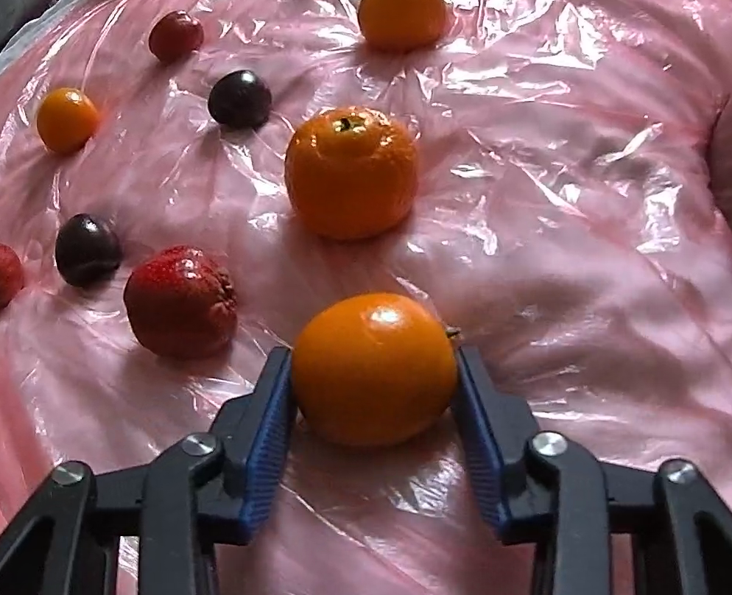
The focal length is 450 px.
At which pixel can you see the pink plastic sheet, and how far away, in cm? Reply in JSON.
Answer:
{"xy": [571, 204], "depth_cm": 13.3}

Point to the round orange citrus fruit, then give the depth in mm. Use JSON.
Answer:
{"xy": [375, 370], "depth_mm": 98}

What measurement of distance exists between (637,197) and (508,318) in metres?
0.07

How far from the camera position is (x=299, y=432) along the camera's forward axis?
4.46 inches

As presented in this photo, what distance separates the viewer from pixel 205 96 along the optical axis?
0.649 ft

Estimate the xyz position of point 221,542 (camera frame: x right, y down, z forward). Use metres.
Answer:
(-0.026, 0.045, 0.071)

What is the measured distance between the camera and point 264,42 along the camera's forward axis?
209mm

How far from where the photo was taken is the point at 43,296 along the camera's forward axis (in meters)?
0.16

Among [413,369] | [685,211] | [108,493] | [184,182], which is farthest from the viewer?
[184,182]

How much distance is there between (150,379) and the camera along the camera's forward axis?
125mm

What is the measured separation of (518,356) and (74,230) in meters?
0.16

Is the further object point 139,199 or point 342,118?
point 139,199

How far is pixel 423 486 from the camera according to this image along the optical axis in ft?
0.33

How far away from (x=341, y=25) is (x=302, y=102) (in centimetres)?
6.6

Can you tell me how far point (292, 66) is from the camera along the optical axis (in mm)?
194

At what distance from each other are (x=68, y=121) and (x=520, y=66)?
23.0cm

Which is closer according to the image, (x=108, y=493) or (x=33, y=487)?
(x=108, y=493)

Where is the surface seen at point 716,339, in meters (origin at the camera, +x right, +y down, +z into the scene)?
(0.106, 0.017, 0.107)

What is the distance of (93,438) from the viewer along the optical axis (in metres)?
0.12
